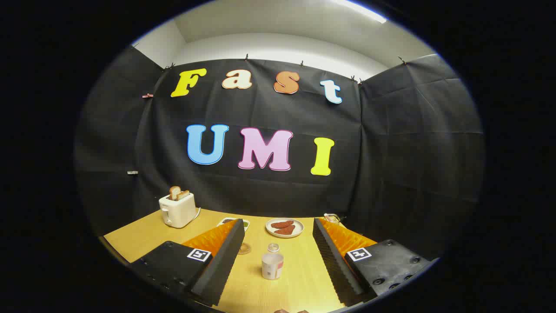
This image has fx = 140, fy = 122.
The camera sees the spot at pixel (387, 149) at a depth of 83.1 cm.
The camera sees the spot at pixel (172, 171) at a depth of 82.6 cm.
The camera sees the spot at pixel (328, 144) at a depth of 101.8 cm.
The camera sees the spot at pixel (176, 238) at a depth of 41.5 cm.
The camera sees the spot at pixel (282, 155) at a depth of 96.1 cm.
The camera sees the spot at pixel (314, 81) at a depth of 102.0 cm.
